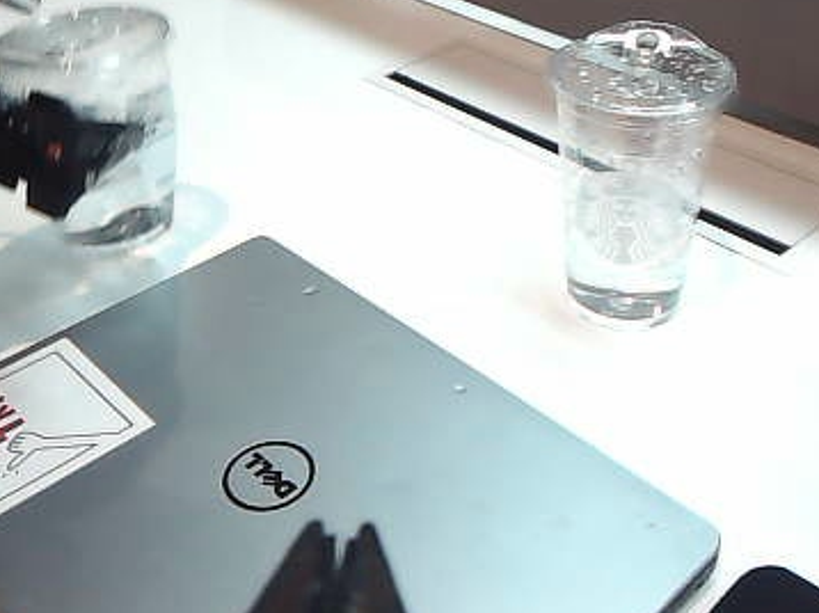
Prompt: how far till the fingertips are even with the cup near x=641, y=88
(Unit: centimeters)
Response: For the fingertips to be even with the cup near x=641, y=88, the arm must advance 39.5 centimeters.

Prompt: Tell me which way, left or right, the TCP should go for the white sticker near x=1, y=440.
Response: With respect to the fingers, the white sticker near x=1, y=440 is located on the left.

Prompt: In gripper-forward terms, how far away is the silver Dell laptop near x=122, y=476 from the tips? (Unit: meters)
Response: Moving straight along its axis, the tool tip reaches the level of the silver Dell laptop near x=122, y=476 after 0.257 meters.

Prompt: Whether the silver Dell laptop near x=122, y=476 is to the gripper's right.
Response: No.

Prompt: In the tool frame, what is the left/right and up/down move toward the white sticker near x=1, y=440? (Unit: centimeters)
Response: The in-plane displacement from the gripper axis to the white sticker near x=1, y=440 amounts to 20.2 centimeters to the left and 28.1 centimeters down.

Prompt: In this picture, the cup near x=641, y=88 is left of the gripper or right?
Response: Relative to the gripper, the cup near x=641, y=88 is on the right.

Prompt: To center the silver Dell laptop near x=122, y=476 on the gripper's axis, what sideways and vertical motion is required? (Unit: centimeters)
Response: To line the gripper up with the silver Dell laptop near x=122, y=476 in its own frame, it should move 13.9 centimeters to the left and 27.9 centimeters down.

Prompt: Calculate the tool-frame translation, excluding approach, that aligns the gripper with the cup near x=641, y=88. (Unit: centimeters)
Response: The in-plane displacement from the gripper axis to the cup near x=641, y=88 amounts to 9.8 centimeters to the right and 15.4 centimeters down.

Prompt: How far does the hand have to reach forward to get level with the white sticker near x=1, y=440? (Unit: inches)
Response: Depth-wise, along the approach, the white sticker near x=1, y=440 lies in front of the fingers by 11.0 inches.

